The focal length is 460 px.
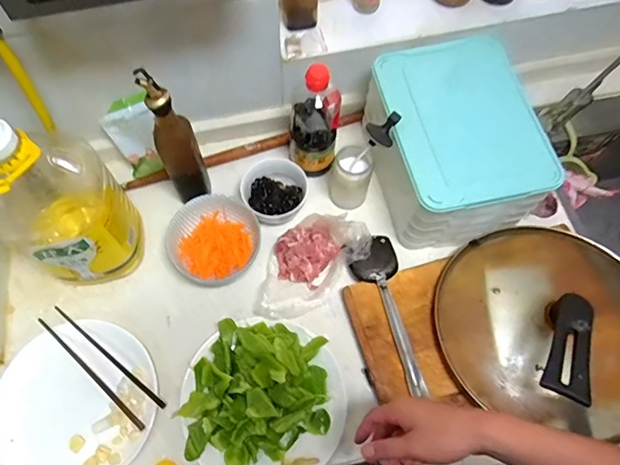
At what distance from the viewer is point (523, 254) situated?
759 millimetres

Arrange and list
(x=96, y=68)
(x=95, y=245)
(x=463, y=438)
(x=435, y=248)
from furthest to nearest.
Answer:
1. (x=435, y=248)
2. (x=96, y=68)
3. (x=95, y=245)
4. (x=463, y=438)

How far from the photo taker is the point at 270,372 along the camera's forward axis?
65.6 cm

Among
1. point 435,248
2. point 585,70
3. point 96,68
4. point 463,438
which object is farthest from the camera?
point 585,70

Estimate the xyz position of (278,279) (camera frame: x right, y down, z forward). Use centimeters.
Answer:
(-5.4, 8.0, 77.1)

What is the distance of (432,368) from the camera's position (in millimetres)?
690

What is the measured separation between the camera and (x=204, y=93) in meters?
0.781

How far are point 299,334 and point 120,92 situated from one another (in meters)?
0.483

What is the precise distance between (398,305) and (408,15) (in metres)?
0.507

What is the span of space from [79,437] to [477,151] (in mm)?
718

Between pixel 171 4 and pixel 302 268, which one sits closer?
pixel 171 4

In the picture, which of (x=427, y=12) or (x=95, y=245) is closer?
(x=95, y=245)

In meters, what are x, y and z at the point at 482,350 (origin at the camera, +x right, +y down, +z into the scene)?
(0.246, 0.170, 0.679)

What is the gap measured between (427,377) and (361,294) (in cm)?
15.4

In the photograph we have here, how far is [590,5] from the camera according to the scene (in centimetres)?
81.1

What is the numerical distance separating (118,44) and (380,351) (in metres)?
0.601

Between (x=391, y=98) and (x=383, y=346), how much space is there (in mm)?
379

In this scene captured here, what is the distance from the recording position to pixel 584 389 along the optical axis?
0.578 meters

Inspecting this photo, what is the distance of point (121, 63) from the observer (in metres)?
0.688

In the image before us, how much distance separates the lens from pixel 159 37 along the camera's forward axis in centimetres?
67.6

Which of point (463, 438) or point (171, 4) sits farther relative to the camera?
point (171, 4)

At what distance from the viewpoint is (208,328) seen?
738 mm

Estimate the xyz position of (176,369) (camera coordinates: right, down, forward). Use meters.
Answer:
(-0.209, 0.215, 0.707)
